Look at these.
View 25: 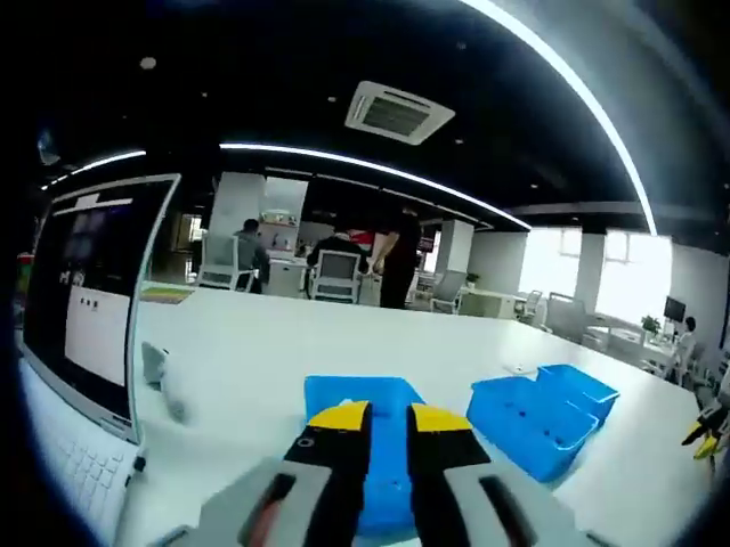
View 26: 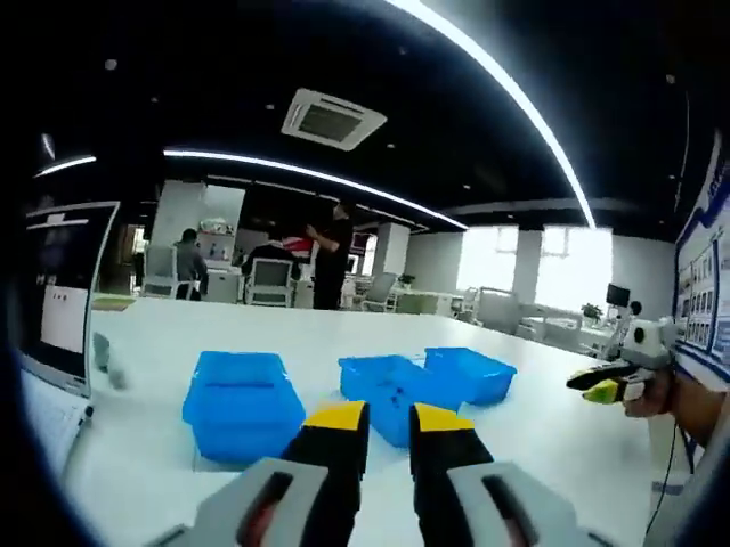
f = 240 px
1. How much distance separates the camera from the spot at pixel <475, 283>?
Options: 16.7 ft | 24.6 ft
16.7 ft
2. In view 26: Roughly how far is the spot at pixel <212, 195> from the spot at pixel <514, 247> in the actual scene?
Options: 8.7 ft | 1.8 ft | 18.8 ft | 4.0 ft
18.8 ft
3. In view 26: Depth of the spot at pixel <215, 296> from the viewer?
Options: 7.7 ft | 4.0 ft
7.7 ft
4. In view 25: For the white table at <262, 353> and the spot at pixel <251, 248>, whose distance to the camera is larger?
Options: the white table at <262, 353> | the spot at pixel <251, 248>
the spot at pixel <251, 248>
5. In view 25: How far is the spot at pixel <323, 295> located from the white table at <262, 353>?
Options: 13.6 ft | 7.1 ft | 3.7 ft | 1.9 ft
7.1 ft
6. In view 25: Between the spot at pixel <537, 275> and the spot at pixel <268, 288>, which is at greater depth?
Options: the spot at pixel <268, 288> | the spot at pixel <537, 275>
the spot at pixel <537, 275>
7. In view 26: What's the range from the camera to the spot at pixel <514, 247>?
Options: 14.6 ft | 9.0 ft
14.6 ft
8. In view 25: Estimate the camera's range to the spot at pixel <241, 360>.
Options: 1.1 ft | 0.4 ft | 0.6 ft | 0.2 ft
1.1 ft
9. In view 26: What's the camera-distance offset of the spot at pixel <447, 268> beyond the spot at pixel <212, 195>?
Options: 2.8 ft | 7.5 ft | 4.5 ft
7.5 ft
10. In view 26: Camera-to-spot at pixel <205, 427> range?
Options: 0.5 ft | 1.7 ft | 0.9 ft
0.5 ft
